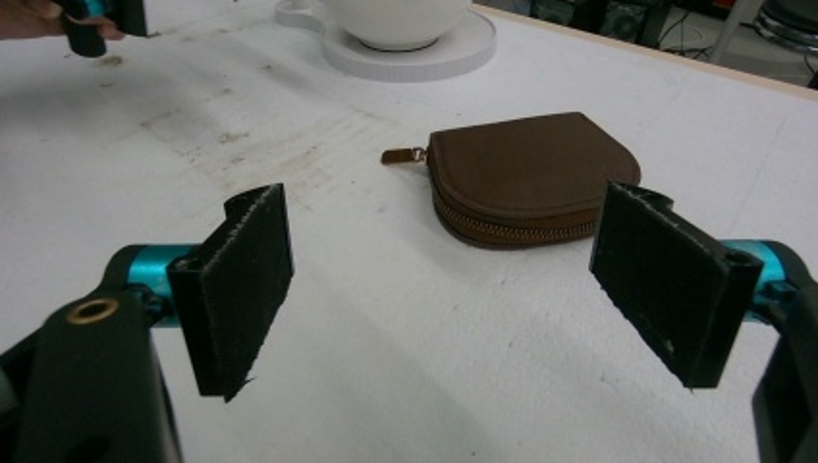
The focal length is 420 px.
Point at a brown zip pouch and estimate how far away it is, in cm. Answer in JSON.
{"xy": [521, 172], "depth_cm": 21.5}
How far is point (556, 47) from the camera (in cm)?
39.6
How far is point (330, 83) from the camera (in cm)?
35.2
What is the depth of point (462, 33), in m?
0.390
